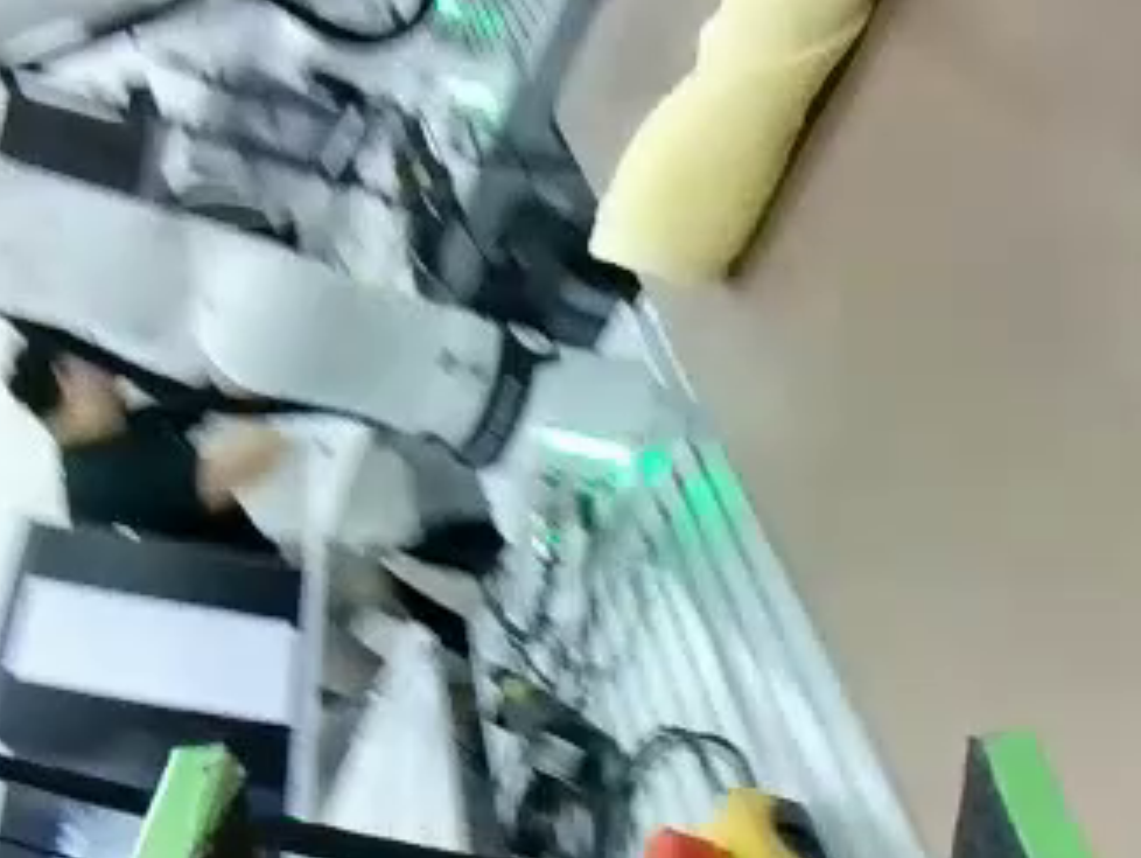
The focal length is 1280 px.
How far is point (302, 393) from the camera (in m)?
0.995
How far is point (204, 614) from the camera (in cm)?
134.9
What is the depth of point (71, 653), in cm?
124.0
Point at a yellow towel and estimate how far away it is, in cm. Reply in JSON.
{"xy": [705, 159], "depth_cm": 65.2}
